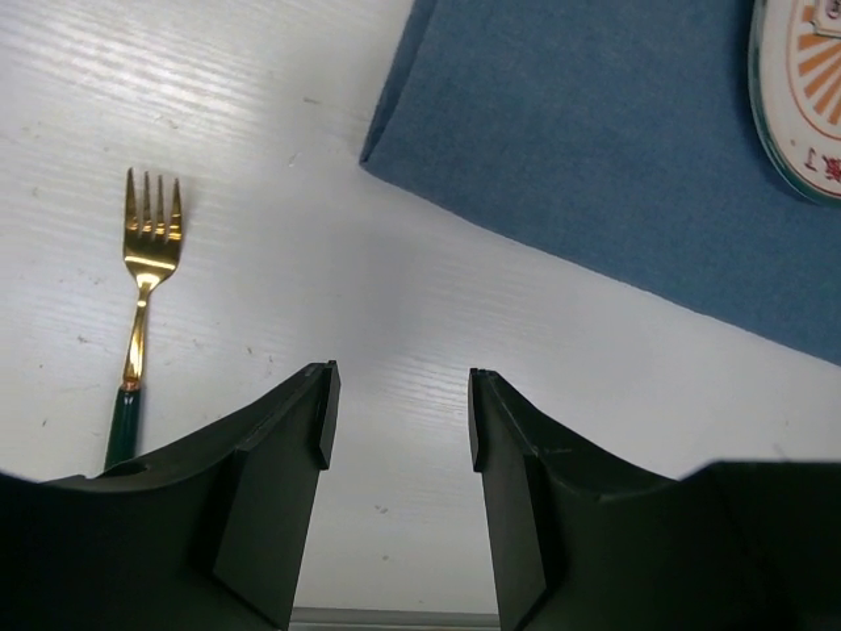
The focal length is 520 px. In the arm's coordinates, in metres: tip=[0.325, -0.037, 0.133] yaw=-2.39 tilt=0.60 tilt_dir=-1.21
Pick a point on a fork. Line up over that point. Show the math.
Fork: pixel (150, 242)
Where the gripper would land: (348, 276)
Gap right in the image ≈ -0.088 m
Gap up in the image ≈ 0.021 m
Image right, in the arm's axes = (cos(yaw), sin(yaw)) = (cos(-2.39), sin(-2.39)) = (-0.731, -0.683)
Image up, in the arm's axes = (-sin(yaw), cos(yaw)) = (0.683, -0.731)
Move = gap right · image right + gap up · image up = -0.088 · (-0.731, -0.683) + 0.021 · (0.683, -0.731) = (0.079, 0.045) m
Target = tip + move = (0.325, -0.037) + (0.079, 0.045) = (0.404, 0.008) m
Length of the move = √(0.079² + 0.045²) = 0.091 m
Already lined up (within 0.02 m)? 0.091 ≥ 0.02, so no
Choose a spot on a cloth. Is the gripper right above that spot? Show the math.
Cloth: pixel (580, 128)
Where the gripper would land: (348, 276)
Gap right in the image ≈ 0.115 m
Gap up in the image ≈ 0.072 m
Image right, in the arm's axes = (cos(yaw), sin(yaw)) = (cos(-2.39), sin(-2.39)) = (-0.731, -0.683)
Image up, in the arm's axes = (-sin(yaw), cos(yaw)) = (0.683, -0.731)
Move = gap right · image right + gap up · image up = 0.115 · (-0.731, -0.683) + 0.072 · (0.683, -0.731) = (-0.035, -0.131) m
Target = tip + move = (0.325, -0.037) + (-0.035, -0.131) = (0.290, -0.168) m
Length of the move = √((-0.035)² + (-0.131)²) = 0.136 m
Lined up (within 0.02 m)? 0.136 ≥ 0.02, so no
